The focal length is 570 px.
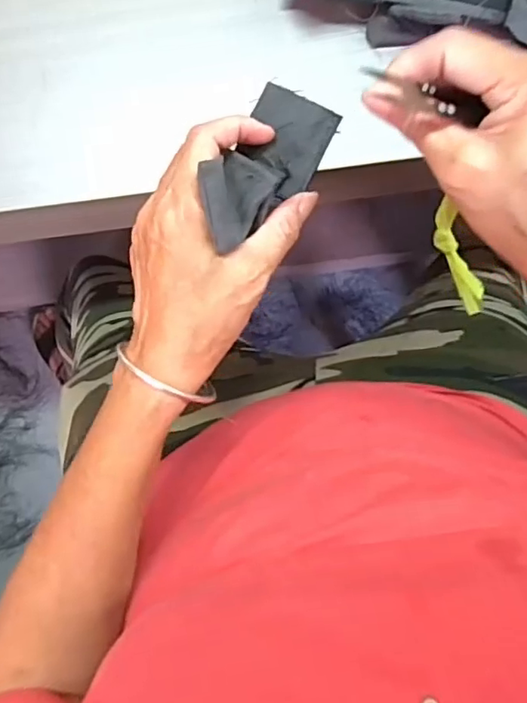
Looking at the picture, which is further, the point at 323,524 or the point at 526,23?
the point at 526,23

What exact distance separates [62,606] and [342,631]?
142 millimetres

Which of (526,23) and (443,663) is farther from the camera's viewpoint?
(526,23)

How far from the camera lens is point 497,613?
0.238 m

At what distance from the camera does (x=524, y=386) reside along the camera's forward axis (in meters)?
0.492

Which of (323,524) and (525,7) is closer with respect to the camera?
(323,524)

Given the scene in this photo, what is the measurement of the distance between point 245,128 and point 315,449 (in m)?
0.183

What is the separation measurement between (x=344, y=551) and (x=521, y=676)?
76mm

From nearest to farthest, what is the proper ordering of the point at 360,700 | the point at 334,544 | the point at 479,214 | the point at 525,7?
the point at 360,700 < the point at 479,214 < the point at 334,544 < the point at 525,7

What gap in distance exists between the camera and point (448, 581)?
0.827ft

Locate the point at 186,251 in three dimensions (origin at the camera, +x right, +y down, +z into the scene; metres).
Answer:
(-0.037, -0.049, 0.260)

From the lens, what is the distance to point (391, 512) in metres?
0.290

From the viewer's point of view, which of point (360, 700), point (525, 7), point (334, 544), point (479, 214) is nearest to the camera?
point (360, 700)

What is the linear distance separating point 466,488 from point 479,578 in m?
0.067

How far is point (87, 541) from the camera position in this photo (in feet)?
0.963

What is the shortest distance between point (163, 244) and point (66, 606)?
0.184 meters

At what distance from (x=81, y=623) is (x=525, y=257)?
0.273m

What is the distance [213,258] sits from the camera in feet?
0.872

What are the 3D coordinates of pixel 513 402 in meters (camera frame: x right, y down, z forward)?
(0.189, 0.031, 0.471)

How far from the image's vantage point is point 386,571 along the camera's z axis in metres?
0.261

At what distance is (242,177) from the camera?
279 mm

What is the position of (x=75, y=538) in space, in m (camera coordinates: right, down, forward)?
(-0.095, 0.088, 0.293)

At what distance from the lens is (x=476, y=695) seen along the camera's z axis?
22.0cm
